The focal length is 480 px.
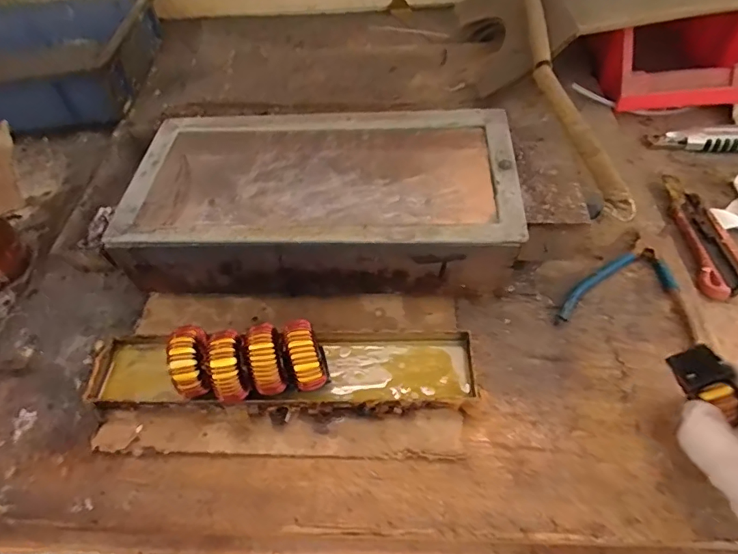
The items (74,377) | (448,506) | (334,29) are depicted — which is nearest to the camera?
(448,506)

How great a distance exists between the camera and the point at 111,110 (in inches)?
24.92

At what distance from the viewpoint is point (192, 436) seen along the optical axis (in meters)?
0.37

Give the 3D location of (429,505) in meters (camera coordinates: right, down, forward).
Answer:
(0.041, 0.157, 0.327)

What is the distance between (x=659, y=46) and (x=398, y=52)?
1.254 feet

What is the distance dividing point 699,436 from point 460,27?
0.61m

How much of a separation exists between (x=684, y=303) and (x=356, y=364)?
277 millimetres

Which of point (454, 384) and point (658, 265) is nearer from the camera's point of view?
point (454, 384)

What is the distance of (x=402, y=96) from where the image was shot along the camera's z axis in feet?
2.11

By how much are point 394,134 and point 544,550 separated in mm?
356

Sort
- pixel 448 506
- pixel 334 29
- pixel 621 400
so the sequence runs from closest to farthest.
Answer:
pixel 448 506 → pixel 621 400 → pixel 334 29

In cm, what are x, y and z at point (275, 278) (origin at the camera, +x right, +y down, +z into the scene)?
(-8.0, 0.1, 40.8)

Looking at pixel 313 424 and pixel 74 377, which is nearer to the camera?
pixel 313 424

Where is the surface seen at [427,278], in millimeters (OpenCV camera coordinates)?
(48, 1, 390)

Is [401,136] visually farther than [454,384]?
Yes

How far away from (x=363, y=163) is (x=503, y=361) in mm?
207

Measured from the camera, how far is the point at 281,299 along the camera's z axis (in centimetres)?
43.9

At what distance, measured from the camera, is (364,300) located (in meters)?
0.43

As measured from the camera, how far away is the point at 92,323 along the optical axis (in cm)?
44.3

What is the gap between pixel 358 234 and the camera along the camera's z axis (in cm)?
36.7

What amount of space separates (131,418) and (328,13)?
0.71 metres

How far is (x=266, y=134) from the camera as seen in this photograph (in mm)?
458

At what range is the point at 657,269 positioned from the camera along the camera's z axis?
16.56 inches
